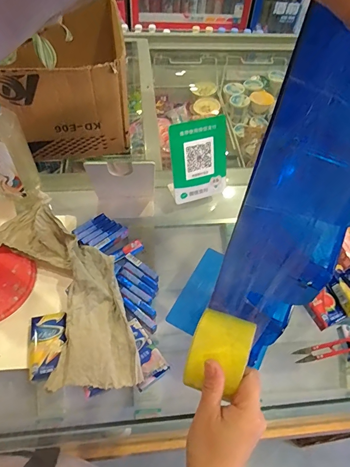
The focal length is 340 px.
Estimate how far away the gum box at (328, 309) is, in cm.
55.1
